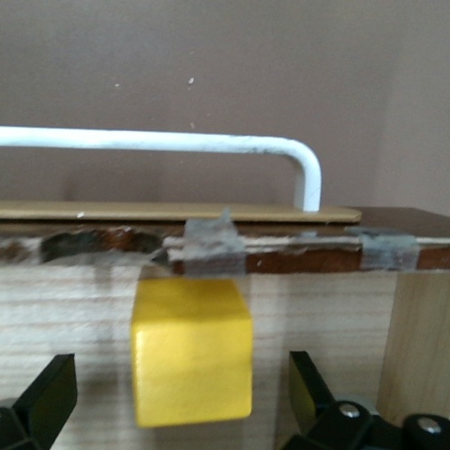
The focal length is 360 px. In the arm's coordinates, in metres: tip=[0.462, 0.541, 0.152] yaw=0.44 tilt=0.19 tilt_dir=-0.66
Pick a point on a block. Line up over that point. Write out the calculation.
Block: pixel (190, 352)
Where the gripper would land: (182, 358)
Offset right in the picture ≈ 0.002 m
Offset up in the picture ≈ 0.019 m
Picture right, in the arm's axes = (cos(yaw), sin(yaw)) = (cos(0.44), sin(0.44)) = (0.905, 0.426)
Picture up, in the arm's axes = (-sin(yaw), cos(yaw)) = (-0.426, 0.905)
Move = offset right * picture right + offset up * picture up = 0.002 * (0.905, 0.426) + 0.019 * (-0.426, 0.905) = (-0.006, 0.018) m
Target = tip + move = (0.462, 0.541) + (-0.006, 0.018) = (0.456, 0.559) m
Length of the move = sqrt((-0.006)^2 + 0.018^2) = 0.019 m
Lined up before the move (within 0.02 m)? 0.019 < 0.02, so yes
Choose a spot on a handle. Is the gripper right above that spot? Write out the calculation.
Handle: pixel (111, 140)
Where the gripper would land: (182, 358)
Offset right in the picture ≈ -0.026 m
Offset up in the picture ≈ 0.096 m
Picture right, in the arm's axes = (cos(yaw), sin(yaw)) = (cos(0.44), sin(0.44)) = (0.905, 0.426)
Picture up, in the arm's axes = (-sin(yaw), cos(yaw)) = (-0.426, 0.905)
Move = offset right * picture right + offset up * picture up = -0.026 * (0.905, 0.426) + 0.096 * (-0.426, 0.905) = (-0.064, 0.076) m
Target = tip + move = (0.462, 0.541) + (-0.064, 0.076) = (0.398, 0.617) m
Length of the move = sqrt((-0.064)^2 + 0.076^2) = 0.099 m
Lined up (within 0.02 m)? 0.099 >= 0.02, so no
